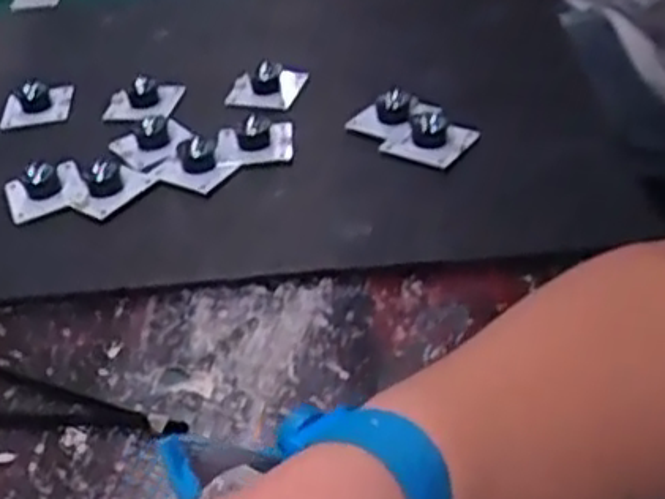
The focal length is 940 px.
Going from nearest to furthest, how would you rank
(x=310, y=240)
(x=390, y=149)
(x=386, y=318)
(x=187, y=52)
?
(x=386, y=318), (x=310, y=240), (x=390, y=149), (x=187, y=52)

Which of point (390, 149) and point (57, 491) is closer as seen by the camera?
point (57, 491)

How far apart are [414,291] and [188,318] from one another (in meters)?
0.111

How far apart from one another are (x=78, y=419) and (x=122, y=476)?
40 millimetres

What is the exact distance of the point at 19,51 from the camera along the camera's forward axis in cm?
69.2

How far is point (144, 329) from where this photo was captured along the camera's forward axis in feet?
1.508

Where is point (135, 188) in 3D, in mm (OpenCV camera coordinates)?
(-114, -35, 540)

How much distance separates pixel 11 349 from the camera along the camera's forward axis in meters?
0.457

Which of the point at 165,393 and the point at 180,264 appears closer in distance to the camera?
the point at 165,393

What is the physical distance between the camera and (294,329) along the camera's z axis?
0.448 meters

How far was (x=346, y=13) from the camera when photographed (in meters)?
0.779

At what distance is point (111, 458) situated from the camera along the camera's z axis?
401 mm

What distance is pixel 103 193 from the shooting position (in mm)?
531

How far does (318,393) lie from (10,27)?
1.560 ft

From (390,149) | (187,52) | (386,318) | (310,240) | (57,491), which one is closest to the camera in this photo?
(57,491)

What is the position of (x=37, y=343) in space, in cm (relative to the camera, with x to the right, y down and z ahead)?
(-14.5, 4.6, 46.1)

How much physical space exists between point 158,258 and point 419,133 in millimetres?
167

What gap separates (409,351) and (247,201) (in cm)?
14.5

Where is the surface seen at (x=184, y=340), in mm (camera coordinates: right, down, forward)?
(-71, 43, 449)

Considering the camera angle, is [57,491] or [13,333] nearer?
[57,491]

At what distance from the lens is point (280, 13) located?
2.600 ft

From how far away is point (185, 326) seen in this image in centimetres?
45.7
